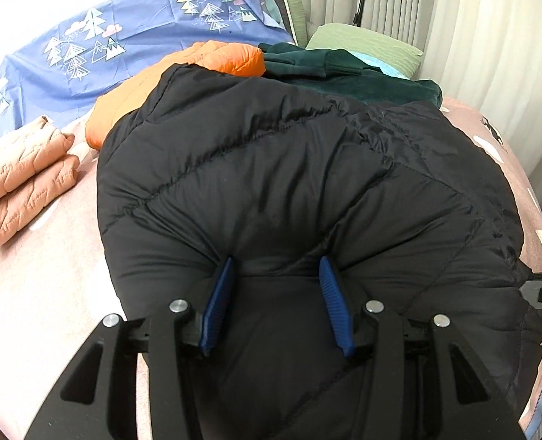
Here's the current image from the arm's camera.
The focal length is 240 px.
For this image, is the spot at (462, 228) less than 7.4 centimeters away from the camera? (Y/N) N
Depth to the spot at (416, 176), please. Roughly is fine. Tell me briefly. 11 centimeters, roughly.
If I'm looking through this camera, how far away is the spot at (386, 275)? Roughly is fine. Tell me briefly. Roughly 10 centimeters from the viewpoint.
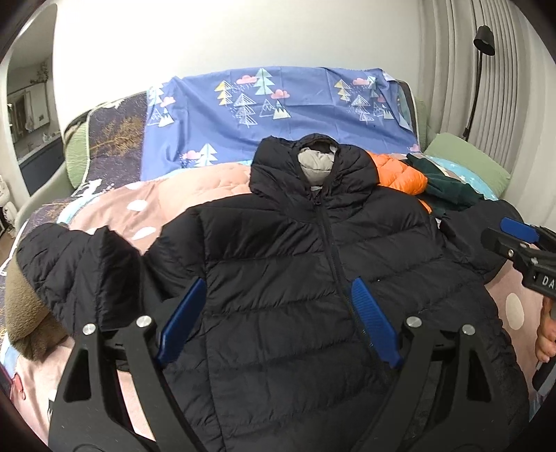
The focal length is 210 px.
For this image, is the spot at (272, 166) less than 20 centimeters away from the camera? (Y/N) N
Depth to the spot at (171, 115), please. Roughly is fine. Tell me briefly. 81 centimeters, roughly.
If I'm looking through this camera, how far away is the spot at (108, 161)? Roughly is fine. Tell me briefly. Roughly 80 centimeters from the viewpoint.
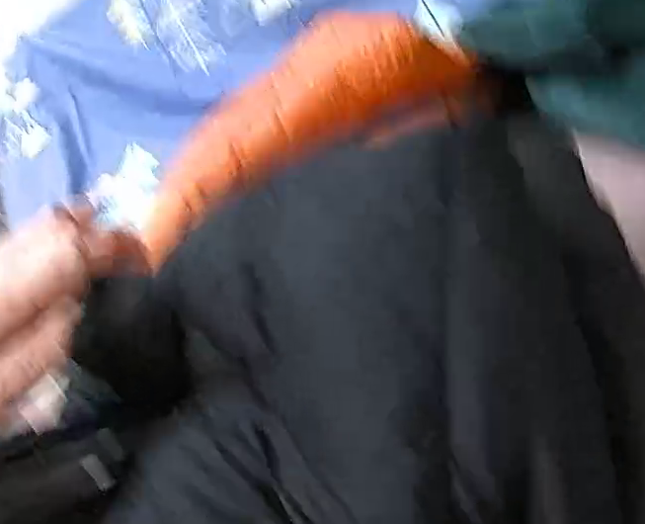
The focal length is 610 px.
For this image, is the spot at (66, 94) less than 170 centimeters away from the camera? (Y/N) Y
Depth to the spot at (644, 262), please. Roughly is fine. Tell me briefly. 20 centimeters, roughly.
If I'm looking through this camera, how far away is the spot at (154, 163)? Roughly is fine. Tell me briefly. Roughly 108 centimeters from the viewpoint.
